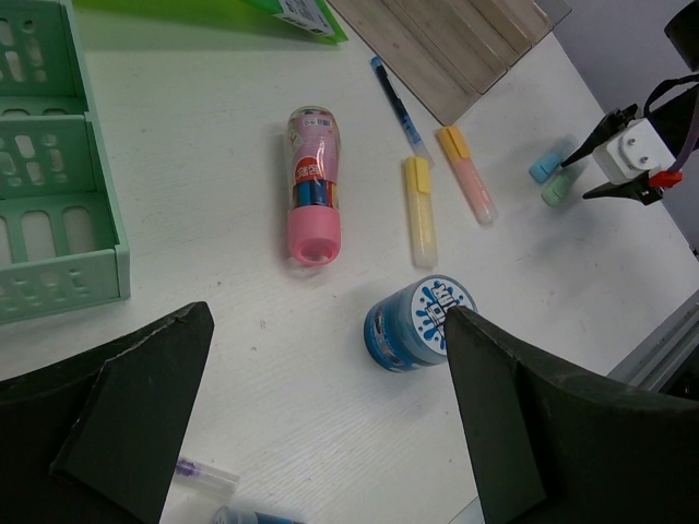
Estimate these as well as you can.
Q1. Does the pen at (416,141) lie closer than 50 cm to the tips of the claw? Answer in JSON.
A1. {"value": true}

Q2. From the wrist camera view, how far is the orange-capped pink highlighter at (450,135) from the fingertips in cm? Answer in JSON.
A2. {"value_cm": 38.3}

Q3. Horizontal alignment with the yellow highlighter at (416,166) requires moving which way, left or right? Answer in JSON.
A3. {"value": "right"}

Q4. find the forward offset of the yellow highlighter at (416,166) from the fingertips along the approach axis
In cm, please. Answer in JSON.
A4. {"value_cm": 27.0}

